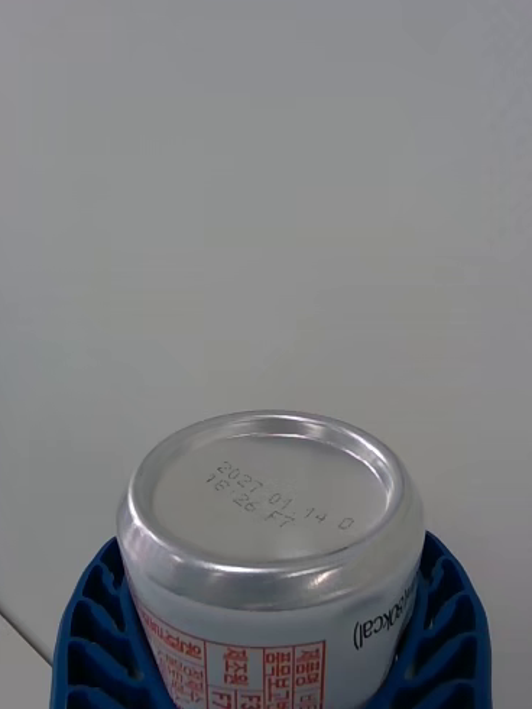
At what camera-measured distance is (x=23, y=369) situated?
400mm

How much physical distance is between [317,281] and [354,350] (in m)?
0.030

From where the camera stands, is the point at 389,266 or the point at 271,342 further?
the point at 271,342

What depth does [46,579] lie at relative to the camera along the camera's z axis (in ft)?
1.679

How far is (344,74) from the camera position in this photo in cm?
18.6

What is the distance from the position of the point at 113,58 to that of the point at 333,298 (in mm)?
149

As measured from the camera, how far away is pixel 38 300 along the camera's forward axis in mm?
356

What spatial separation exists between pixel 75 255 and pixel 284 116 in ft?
0.527

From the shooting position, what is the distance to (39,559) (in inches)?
19.84

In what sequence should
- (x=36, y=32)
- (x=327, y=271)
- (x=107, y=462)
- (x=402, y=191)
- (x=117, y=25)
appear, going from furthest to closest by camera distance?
(x=107, y=462) → (x=36, y=32) → (x=117, y=25) → (x=327, y=271) → (x=402, y=191)

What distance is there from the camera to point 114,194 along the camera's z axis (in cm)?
27.8

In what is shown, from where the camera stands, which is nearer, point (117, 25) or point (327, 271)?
point (327, 271)

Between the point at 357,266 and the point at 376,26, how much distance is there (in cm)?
7.8

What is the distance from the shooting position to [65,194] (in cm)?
30.4

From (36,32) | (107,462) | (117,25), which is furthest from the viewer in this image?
(107,462)

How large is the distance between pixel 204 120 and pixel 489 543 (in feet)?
0.648

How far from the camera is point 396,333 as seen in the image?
0.678ft

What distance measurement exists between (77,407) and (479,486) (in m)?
0.257

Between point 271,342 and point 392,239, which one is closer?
point 392,239

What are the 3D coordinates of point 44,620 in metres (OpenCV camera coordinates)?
(-0.218, 0.260, 0.558)

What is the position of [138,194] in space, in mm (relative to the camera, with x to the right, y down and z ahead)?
(-60, -76, 267)

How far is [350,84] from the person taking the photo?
186 millimetres

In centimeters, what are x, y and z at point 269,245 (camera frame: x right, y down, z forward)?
(0.1, -4.4, 22.6)
